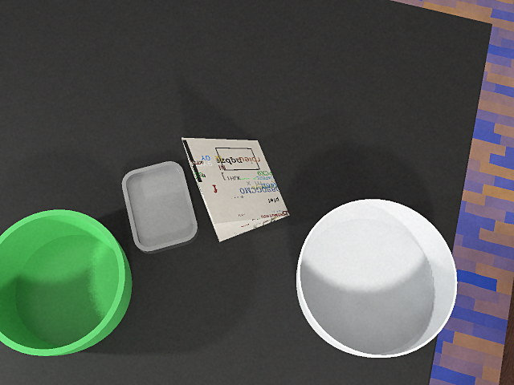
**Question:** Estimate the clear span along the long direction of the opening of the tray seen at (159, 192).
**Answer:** 72 millimetres

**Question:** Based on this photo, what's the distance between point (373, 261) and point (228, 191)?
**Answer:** 146 millimetres

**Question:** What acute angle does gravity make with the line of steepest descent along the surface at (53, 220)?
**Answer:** 2 degrees

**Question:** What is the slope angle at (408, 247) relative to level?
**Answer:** 0 degrees

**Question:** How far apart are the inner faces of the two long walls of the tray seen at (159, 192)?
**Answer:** 51 millimetres

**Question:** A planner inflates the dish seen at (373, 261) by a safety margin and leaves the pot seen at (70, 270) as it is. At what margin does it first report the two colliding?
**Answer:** 139 millimetres

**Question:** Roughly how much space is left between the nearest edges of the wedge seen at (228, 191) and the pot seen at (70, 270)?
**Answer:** 79 millimetres

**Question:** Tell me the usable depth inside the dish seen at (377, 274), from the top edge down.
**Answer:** 49 millimetres

